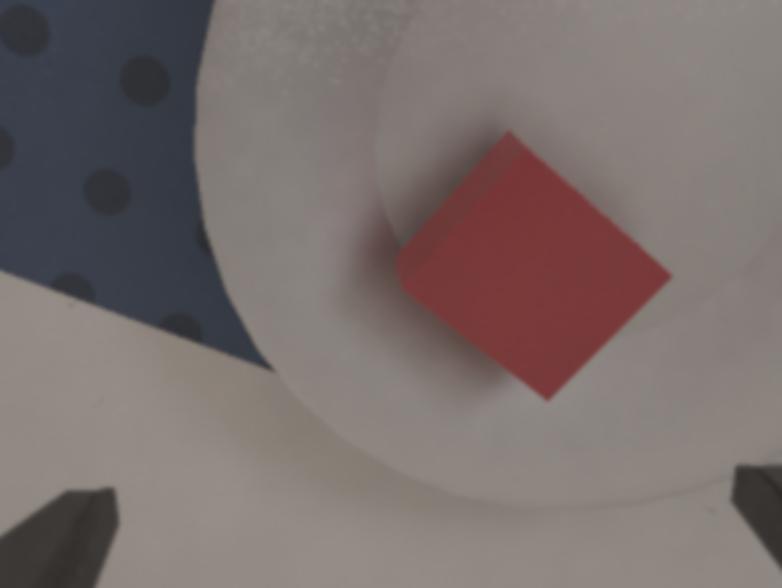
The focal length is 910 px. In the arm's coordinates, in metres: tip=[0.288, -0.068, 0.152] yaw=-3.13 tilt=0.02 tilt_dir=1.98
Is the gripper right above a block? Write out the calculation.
Block: pixel (527, 270)
Spot straight below the gripper: (380, 245)
Offset right in the picture ~ 0.032 m
Offset up in the picture ~ 0.001 m
Picture right, in the arm's axes = (cos(yaw), sin(yaw)) = (cos(-3.13), sin(-3.13)) = (-1.000, -0.012)
Picture up, in the arm's axes = (-sin(yaw), cos(yaw)) = (0.012, -1.000)
Move = offset right * picture right + offset up * picture up = 0.032 * (-1.000, -0.012) + 0.001 * (0.012, -1.000) = (-0.032, -0.001) m
New position = tip + move = (0.288, -0.068) + (-0.032, -0.001) = (0.256, -0.069) m
Length of the move = sqrt((-0.032)**2 + (-0.001)**2) = 0.032 m
Lined up (within 0.02 m)? 0.032 >= 0.02, so no
